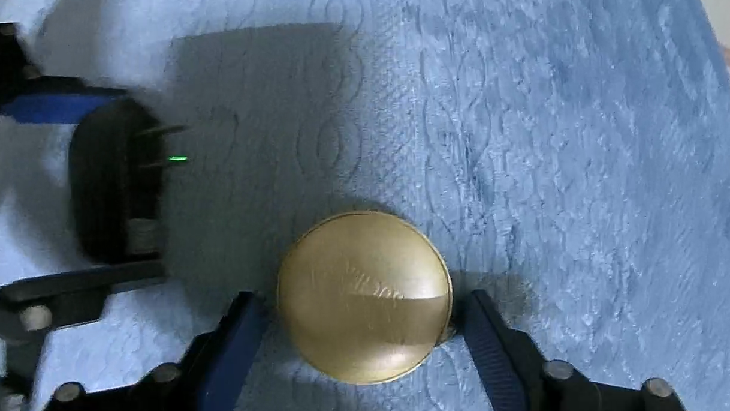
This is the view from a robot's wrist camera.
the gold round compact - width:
5.1 cm
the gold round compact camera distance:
10.3 cm
